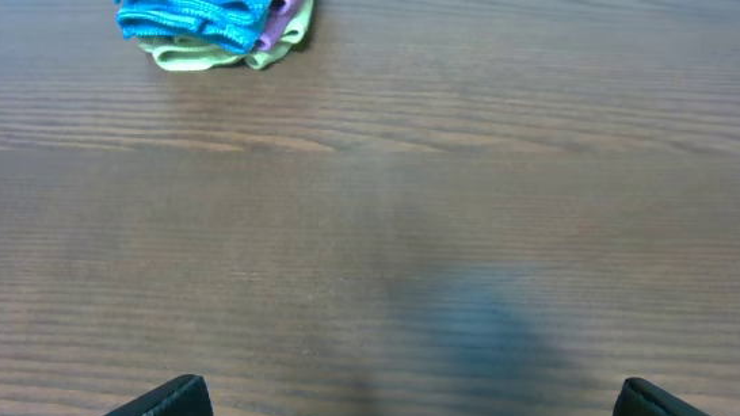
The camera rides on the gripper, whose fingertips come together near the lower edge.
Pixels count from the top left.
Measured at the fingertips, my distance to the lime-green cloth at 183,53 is 35.6 cm.
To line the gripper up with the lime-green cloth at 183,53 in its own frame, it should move 17.6 cm to the left and 5.6 cm up.
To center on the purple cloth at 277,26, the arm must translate left.
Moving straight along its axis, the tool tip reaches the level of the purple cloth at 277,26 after 32.3 cm.
